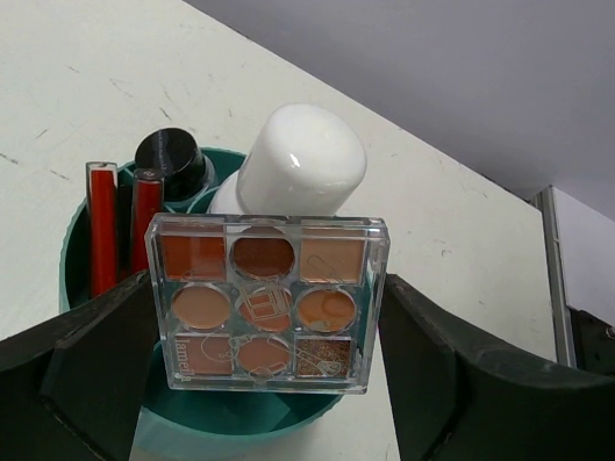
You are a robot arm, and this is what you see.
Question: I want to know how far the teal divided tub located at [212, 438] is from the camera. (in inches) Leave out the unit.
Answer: 6.6

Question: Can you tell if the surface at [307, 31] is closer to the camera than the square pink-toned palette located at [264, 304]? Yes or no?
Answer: no

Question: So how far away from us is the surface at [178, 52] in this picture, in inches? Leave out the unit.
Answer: 16.7

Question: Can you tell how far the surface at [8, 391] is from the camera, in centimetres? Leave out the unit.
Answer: 6.7

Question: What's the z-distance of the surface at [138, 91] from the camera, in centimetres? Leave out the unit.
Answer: 37.6

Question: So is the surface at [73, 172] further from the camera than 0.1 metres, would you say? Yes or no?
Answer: yes

